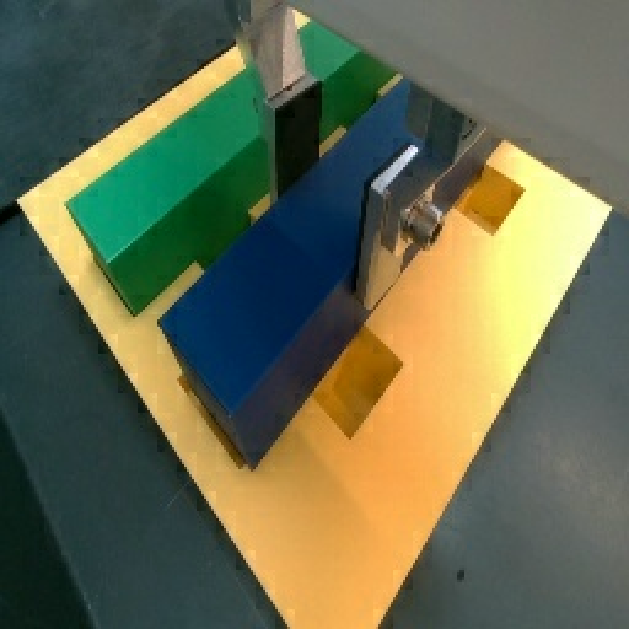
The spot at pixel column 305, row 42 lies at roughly 21 centimeters from the camera.
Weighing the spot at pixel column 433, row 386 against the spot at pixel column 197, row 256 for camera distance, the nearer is the spot at pixel column 433, row 386.
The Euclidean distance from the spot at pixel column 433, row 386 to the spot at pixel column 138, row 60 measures 30 centimeters.
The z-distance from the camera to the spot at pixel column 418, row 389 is 15 centimeters.
